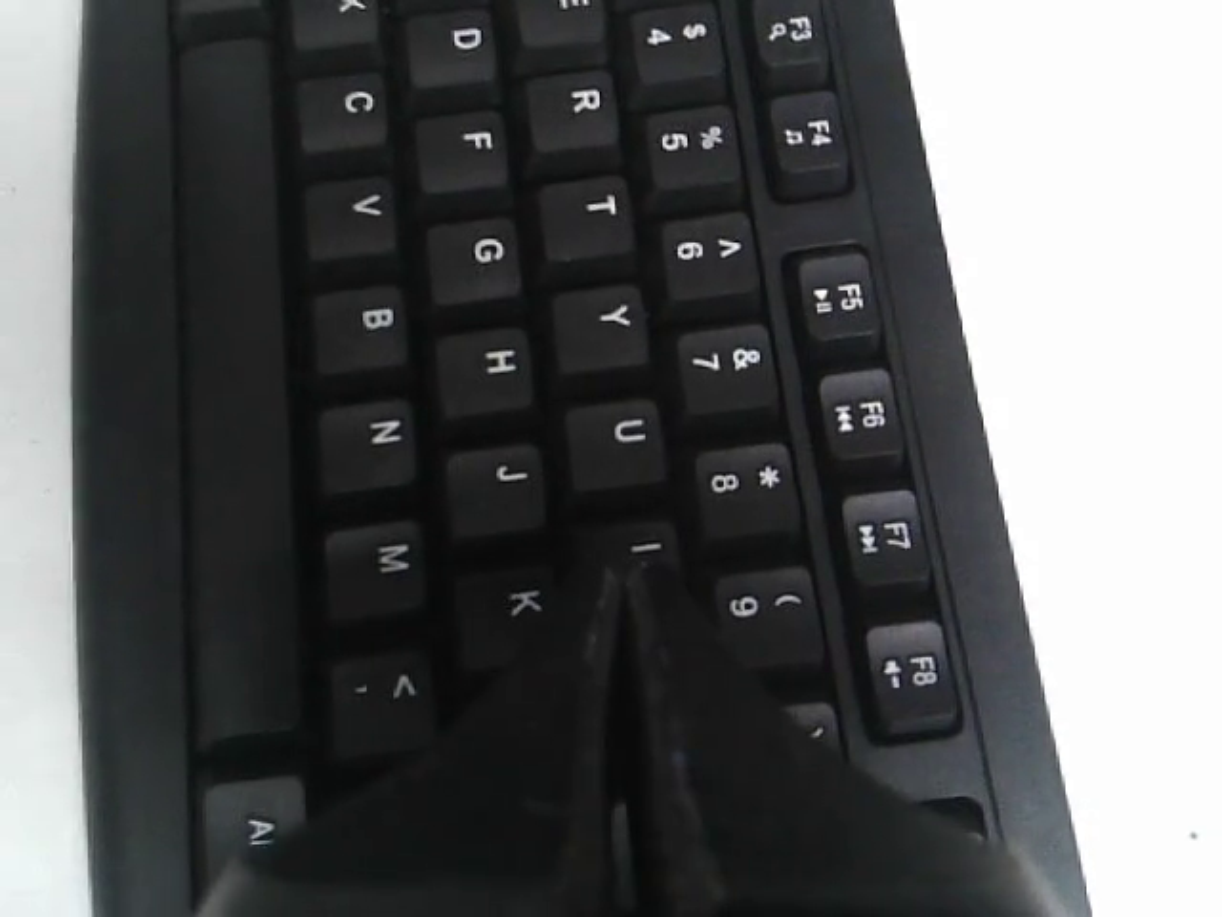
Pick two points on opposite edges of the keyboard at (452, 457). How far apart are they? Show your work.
True span ≈ 14.4 cm
Opposite edges: (77, 458), (988, 456)
Span in the image = sqrt((988 - 77)^2 + (458 - 456)^2) = 911 px
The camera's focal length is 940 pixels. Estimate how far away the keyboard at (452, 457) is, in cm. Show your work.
Depth = focal length * true span / span in the image = 940 * 14.4 / 911 = 14.9 cm
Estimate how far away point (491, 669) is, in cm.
13.8
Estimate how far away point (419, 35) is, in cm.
16.1
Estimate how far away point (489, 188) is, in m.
0.155
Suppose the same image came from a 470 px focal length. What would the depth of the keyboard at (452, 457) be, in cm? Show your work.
Depth = focal length * true span / span in the image = 470 * 14.4 / 911 = 7.4 cm
